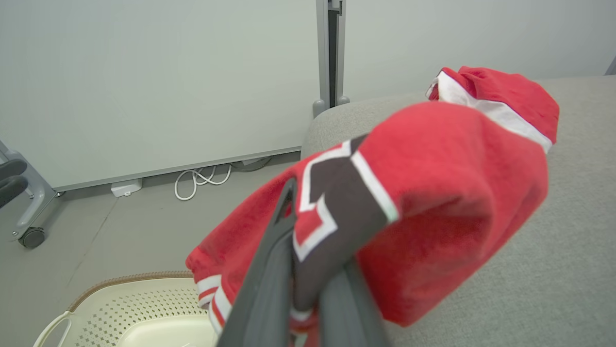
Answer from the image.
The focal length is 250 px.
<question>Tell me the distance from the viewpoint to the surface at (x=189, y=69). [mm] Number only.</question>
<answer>664</answer>
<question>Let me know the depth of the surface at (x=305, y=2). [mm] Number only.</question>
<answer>614</answer>
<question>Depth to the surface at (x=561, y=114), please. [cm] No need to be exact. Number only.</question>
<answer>39</answer>
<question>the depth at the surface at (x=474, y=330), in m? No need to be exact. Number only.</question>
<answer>0.19</answer>
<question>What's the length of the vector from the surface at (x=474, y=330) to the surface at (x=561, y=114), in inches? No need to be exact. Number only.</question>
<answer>16</answer>
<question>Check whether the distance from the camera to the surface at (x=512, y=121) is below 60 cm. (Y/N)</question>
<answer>Y</answer>
